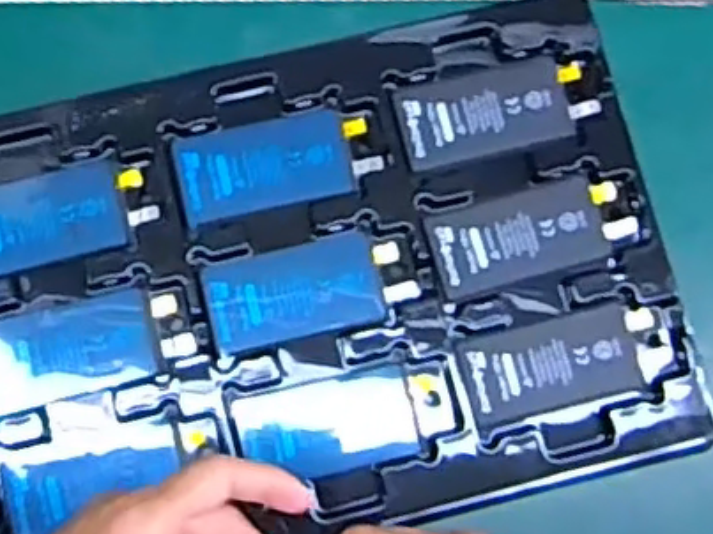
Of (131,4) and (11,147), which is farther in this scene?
(131,4)

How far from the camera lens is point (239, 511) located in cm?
40.0

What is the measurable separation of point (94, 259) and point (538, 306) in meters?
0.209

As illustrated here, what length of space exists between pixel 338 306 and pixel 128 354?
0.100 m

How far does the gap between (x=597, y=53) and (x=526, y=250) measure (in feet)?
0.338

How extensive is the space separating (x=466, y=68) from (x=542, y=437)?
180 millimetres

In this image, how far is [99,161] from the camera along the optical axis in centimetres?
48.1

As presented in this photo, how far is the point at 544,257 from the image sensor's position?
49.6cm

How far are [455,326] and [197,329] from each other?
0.120 metres

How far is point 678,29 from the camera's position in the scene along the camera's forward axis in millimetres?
547

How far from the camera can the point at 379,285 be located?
489 millimetres

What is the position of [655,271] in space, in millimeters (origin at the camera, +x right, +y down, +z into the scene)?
(141, 2, 502)

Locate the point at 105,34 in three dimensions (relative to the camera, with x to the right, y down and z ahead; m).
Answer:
(-0.135, -0.125, 0.550)

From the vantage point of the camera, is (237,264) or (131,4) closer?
(237,264)

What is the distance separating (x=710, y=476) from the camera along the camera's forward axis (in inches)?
20.87

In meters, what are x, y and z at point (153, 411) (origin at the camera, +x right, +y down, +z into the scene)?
(-0.091, 0.065, 0.460)

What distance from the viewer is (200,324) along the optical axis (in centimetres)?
47.6

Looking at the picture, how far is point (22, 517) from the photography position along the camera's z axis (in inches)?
17.73

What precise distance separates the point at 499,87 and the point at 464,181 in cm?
5.0

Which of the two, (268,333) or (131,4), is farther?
(131,4)

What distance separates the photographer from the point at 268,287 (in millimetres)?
482
